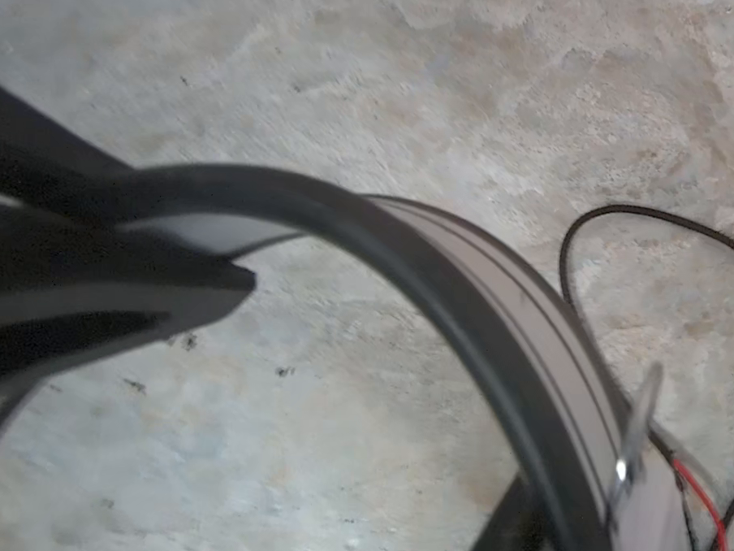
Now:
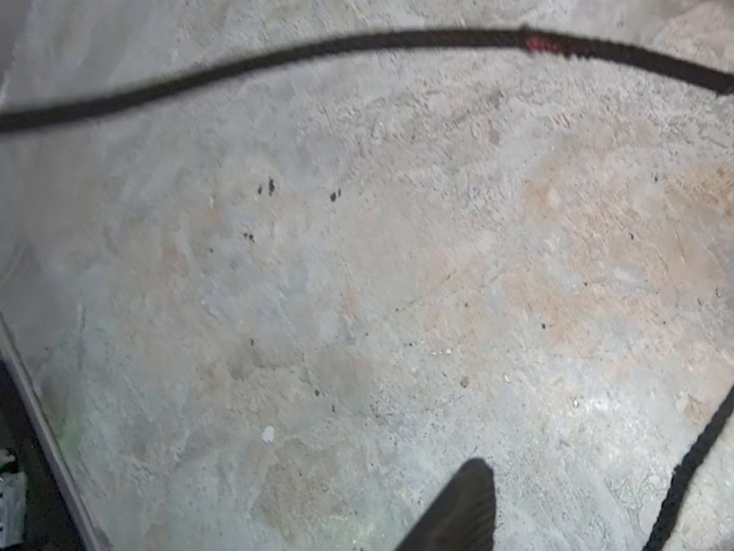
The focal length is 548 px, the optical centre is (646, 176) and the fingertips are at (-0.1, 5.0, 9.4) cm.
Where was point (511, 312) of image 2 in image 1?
[461, 502]
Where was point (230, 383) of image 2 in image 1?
[50, 550]
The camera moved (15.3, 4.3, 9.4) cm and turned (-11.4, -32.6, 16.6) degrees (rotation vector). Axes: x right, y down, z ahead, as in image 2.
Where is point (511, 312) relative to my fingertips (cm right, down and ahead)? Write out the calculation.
Match in image 1: (461, 502)
Lens distortion: small
With the camera's turn undone = (461, 502) rotated by (11.4, 32.6, -16.6) degrees = (860, 364)
Parallax in x = 860 − 511 = 349 px
Pixels from centre = 860 − 646 = 214 px
Depth = (focal length × move right − pixels from centre × move ahead) / parallax = (548 × 15.3 − 214 × 9.4) / 349 = (8384.4 − 2011.6) / 349 = 6372.8 / 349 = 18.3 cm
Right of the camera ≈ -4.5 cm
Down from the camera ≈ 4.2 cm
From the fingertips = (right, down, depth) − fingertips = (-4.5, 4.2, 18.3) − (-0.1, 5.0, 9.4) = (-4.4, -0.8, 8.9) cm
If I closed now, would that point be between the fingertips? no
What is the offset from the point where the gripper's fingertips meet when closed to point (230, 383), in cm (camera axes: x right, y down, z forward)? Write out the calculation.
Match in image 1: (50, 550)
Lens distortion: small
With the camera's turn undone = (50, 550) rotated by (11.4, 32.6, -16.6) degrees = (590, 399)
Parallax in x = 590 − 230 = 360 px
Pixels from centre = 590 − 646 = -56 px
Depth = (focal length × move right − pixels from centre × move ahead) / parallax = (548 × 15.3 − (-56) × 9.4) / 360 = (8384.4 − (-526.4)) / 360 = 8910.8 / 360 = 24.8 cm
Right of the camera ≈ -18.7 cm
Down from the camera ≈ 8.7 cm
From the fingertips = (right, down, depth) − fingertips = (-18.7, 8.7, 24.8) − (-0.1, 5.0, 9.4) = (-18.6, 3.7, 15.4) cm
If I closed now, would that point be between the fingertips? no
